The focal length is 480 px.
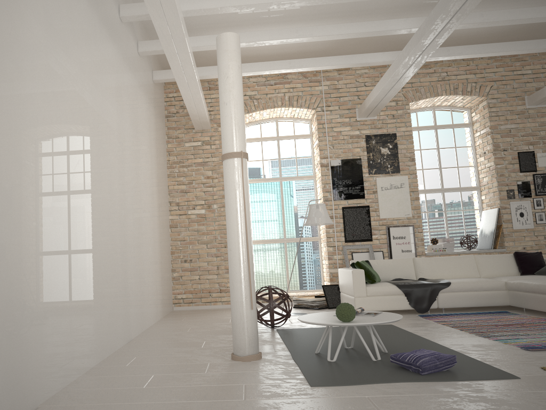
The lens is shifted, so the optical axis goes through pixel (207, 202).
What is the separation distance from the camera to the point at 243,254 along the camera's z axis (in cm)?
438

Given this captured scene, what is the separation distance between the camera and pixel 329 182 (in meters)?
9.14

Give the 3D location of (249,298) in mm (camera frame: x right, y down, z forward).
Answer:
(386, 871, 4338)

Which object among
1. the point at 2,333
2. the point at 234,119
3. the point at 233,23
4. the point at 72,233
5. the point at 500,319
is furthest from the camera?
the point at 233,23

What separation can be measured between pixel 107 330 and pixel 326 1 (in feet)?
15.6

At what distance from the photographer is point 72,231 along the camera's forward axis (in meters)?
4.03

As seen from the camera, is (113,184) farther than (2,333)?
Yes

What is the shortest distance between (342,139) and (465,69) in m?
2.73

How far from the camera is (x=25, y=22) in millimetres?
3354

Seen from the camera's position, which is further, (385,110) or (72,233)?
(385,110)

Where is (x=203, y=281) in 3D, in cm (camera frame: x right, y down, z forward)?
(-7, 150, 910)

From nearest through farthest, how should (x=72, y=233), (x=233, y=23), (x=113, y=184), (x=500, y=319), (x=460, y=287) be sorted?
(x=72, y=233) < (x=113, y=184) < (x=500, y=319) < (x=460, y=287) < (x=233, y=23)

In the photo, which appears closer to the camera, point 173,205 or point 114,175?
point 114,175

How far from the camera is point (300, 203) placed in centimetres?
982

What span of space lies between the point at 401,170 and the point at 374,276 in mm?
2927

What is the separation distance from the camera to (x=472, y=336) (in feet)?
16.1

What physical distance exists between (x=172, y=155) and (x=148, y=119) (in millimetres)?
1753

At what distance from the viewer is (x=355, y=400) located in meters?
2.97

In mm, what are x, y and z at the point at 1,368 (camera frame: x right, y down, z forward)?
(-1195, 962, 2756)

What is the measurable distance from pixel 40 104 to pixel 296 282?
7.22m

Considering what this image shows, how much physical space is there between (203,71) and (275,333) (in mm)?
4725

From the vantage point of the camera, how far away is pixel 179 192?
30.7 ft

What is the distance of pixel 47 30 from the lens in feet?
12.3
